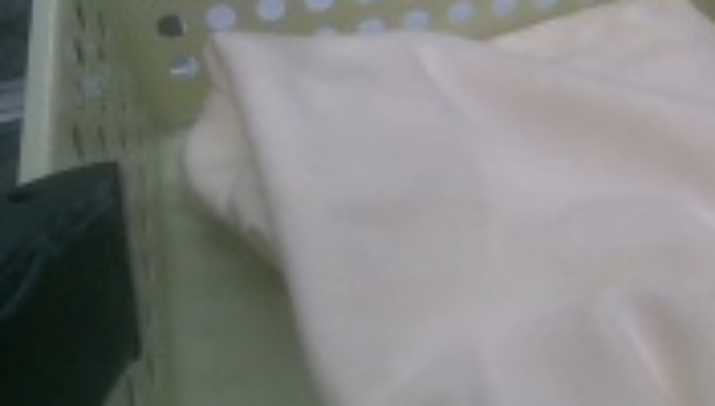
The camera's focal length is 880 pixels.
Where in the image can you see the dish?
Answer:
The camera can't see the dish from here.
